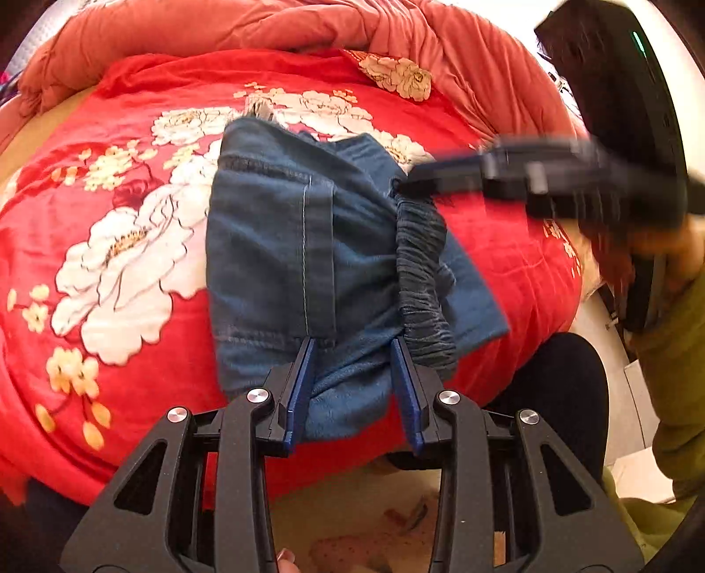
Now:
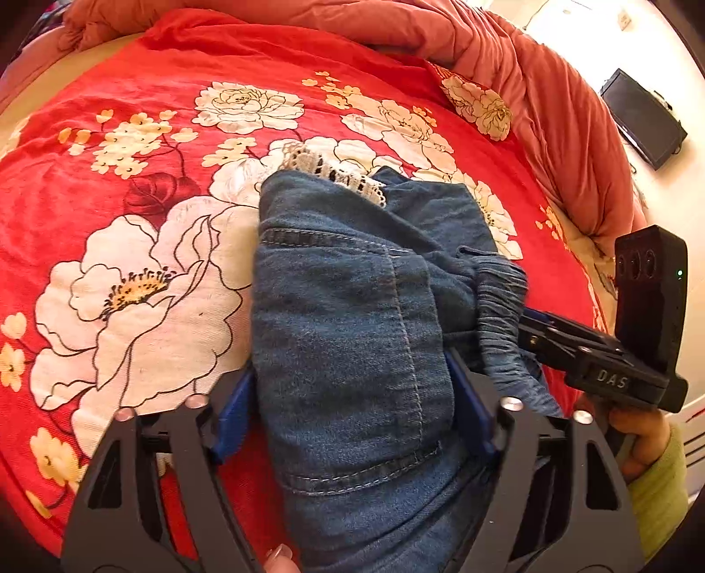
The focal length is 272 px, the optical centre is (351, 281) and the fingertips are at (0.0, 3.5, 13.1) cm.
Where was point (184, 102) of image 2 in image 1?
[143, 132]
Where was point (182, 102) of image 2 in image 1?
[141, 132]
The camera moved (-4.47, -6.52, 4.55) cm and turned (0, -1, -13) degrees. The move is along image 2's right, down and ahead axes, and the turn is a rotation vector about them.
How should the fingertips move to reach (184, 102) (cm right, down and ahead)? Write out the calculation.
Match in image 1: (143, 132)
Lens distortion: too large to triangulate
Depth by eye ≈ 17.7 cm
Right of the camera ≈ -15.7 cm
Down from the camera ≈ -16.7 cm
From the fingertips = (right, down, depth) − fingertips = (-15.7, -16.7, 17.7) − (0.0, 3.5, 13.1) = (-15.7, -20.2, 4.6) cm
If I closed now, would that point be between the fingertips? no
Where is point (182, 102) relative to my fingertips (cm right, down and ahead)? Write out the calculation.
Match in image 1: (141, 132)
Lens distortion: too large to triangulate
Depth by eye ≈ 17.7 cm
Right of the camera ≈ -16.0 cm
Down from the camera ≈ -16.9 cm
From the fingertips = (right, down, depth) − fingertips = (-16.0, -16.9, 17.7) − (0.0, 3.5, 13.1) = (-16.0, -20.4, 4.6) cm
If I closed now, would that point be between the fingertips? no
